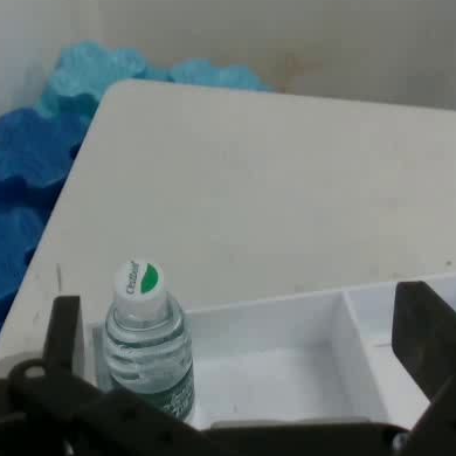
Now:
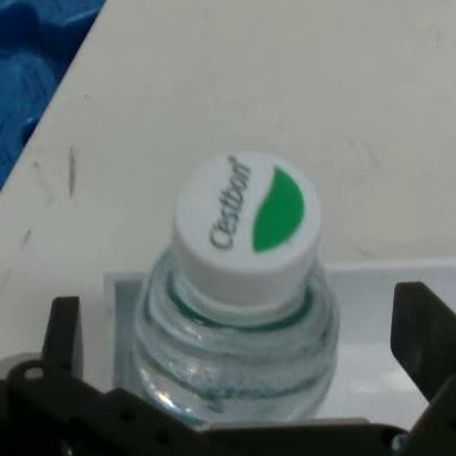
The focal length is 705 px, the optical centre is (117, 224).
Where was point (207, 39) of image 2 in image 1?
[132, 192]
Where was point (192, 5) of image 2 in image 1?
[122, 172]
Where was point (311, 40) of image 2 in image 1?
[193, 188]
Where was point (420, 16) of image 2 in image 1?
[255, 170]
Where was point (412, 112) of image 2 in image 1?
[252, 227]
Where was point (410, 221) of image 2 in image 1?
[253, 288]
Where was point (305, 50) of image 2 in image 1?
[190, 195]
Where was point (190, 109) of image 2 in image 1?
[125, 235]
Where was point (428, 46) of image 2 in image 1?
[260, 187]
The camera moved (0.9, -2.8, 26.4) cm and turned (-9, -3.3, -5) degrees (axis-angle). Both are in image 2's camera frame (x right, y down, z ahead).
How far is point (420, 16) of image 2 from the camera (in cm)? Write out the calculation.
Match in image 1: (255, 170)
Lens distortion: small
With the camera's turn undone = (255, 170) rotated by (9, 3.3, 5) degrees = (311, 70)
Disparity in x = 311 - 420 = -109 px
Pixels from centre = 311 - 117 = 194 px
Depth = (focal length * move right - pixels from centre * move ahead) / disparity = (705 * 0.9 - 194 * 26.4) / (-109) = (634.5 - 5121.6) / (-109) = -4487.1 / (-109) = 41.2 cm
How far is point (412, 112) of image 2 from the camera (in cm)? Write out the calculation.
Match in image 1: (252, 227)
Lens distortion: small
With the camera's turn undone = (252, 227) rotated by (9, 3.3, 5) degrees = (300, 129)
Disparity in x = 300 - 412 = -112 px
Pixels from centre = 300 - 117 = 183 px
Depth = (focal length * move right - pixels from centre * move ahead) / disparity = (705 * 0.9 - 183 * 26.4) / (-112) = (634.5 - 4831.2) / (-112) = -4196.7 / (-112) = 37.5 cm
